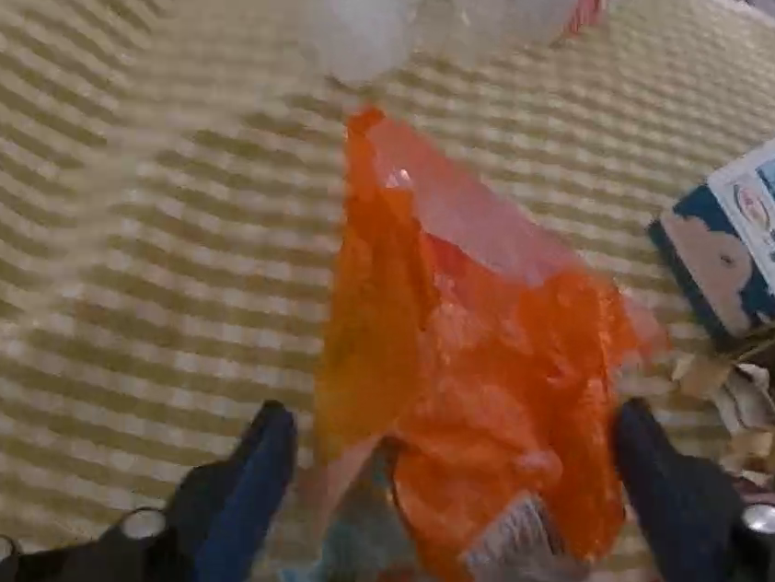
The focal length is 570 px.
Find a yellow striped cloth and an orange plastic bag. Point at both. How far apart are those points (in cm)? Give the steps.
Yellow striped cloth: at (1, 202), depth: about 12.1 cm
Orange plastic bag: at (460, 311), depth: about 10.6 cm
Offset across the image: about 13.2 cm
Depth offset = 12.1 - 10.6 = 1.5 cm
Straight-line distance = sqrt(offset across the image^2 + depth offset^2) = sqrt(13.2^2 + 1.5^2) = 13.3 cm
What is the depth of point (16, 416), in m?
0.105
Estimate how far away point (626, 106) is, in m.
0.217
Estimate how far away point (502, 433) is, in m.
0.096
